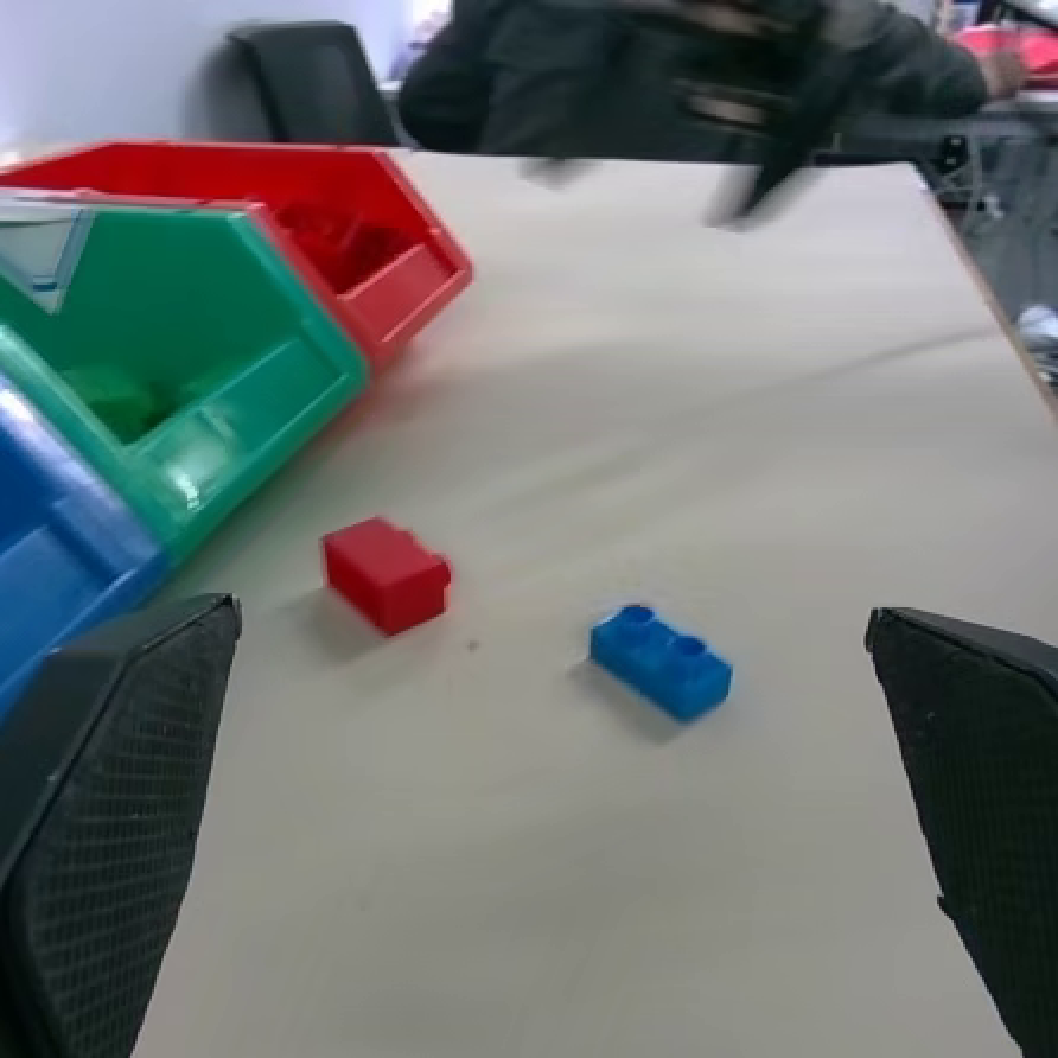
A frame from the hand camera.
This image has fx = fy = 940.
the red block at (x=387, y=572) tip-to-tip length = 36 mm
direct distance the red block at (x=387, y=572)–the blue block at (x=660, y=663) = 69 mm
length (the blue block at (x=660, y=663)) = 33 mm
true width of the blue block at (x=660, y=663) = 16 mm
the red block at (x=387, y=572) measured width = 24 mm
